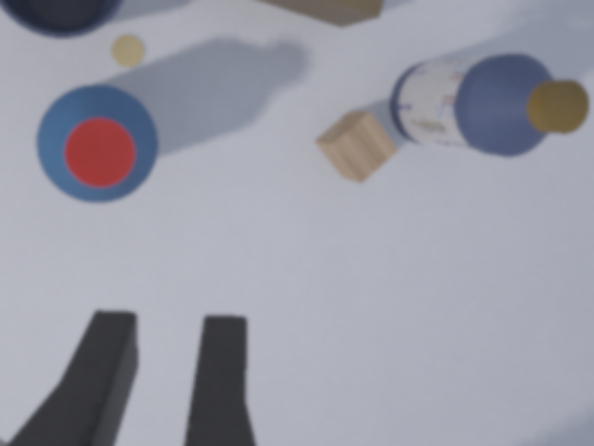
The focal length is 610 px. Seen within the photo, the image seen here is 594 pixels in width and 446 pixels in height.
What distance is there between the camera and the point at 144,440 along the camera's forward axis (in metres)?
0.458

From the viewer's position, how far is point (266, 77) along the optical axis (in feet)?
1.418

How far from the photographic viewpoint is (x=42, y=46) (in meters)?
0.378

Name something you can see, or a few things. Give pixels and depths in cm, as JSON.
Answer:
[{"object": "coin", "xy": [127, 51], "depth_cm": 39.4}, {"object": "bottle", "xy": [96, 144], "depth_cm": 25.4}]

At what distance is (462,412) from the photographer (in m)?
0.548

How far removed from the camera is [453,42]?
475 mm

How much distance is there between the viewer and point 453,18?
0.471m
